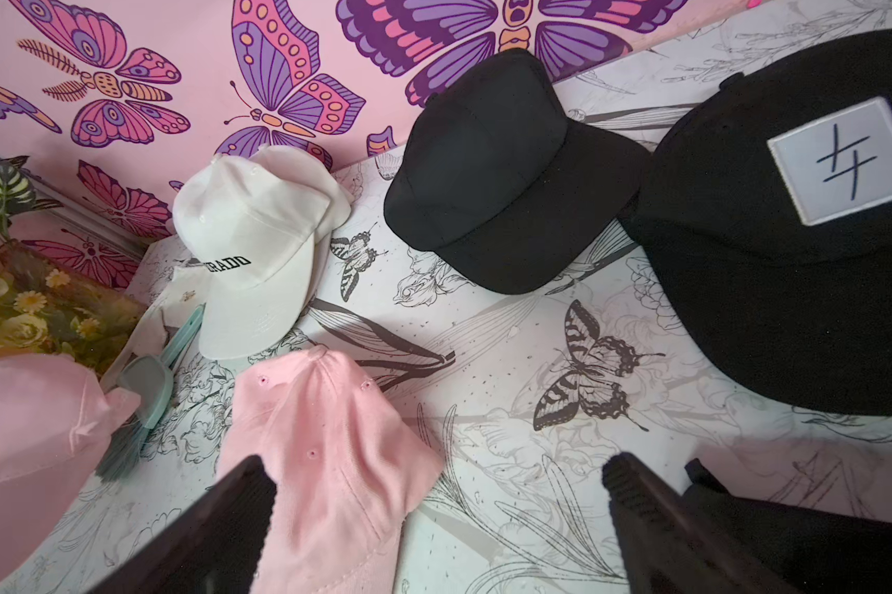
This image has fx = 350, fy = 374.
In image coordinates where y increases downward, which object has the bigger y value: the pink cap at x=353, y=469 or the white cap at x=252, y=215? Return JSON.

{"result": "the pink cap"}

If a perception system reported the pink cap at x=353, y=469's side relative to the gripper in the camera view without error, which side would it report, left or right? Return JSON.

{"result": "left"}

